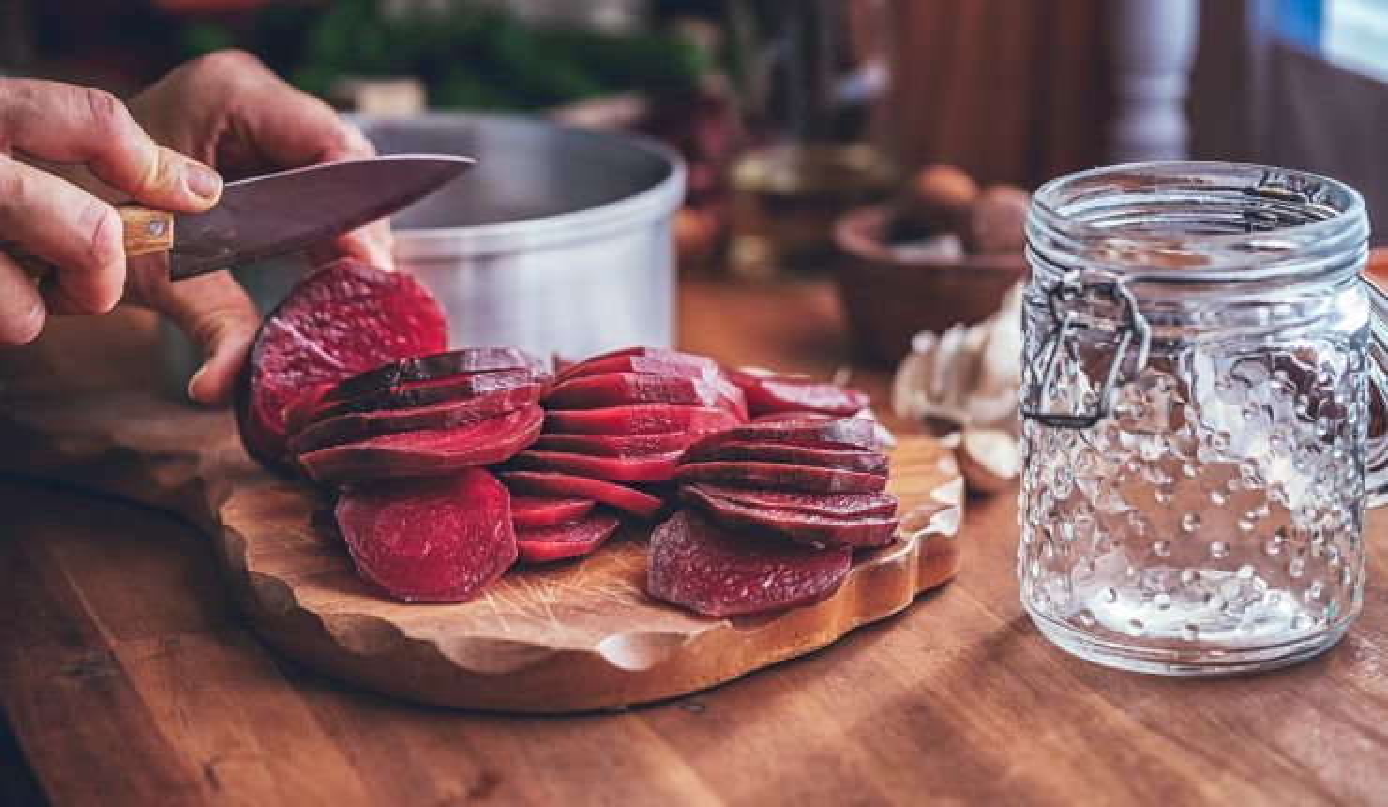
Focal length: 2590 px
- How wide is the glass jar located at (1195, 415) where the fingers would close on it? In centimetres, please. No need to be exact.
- It's about 10cm across.
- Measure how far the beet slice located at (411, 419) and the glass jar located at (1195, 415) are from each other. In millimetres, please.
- About 234mm apart.
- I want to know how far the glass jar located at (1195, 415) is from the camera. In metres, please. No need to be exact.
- Estimated at 0.75m.
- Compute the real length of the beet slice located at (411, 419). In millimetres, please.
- I'd put the beet slice located at (411, 419) at 77mm.
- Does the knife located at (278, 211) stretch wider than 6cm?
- No.
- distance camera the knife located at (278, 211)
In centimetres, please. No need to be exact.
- I'd estimate 85cm.
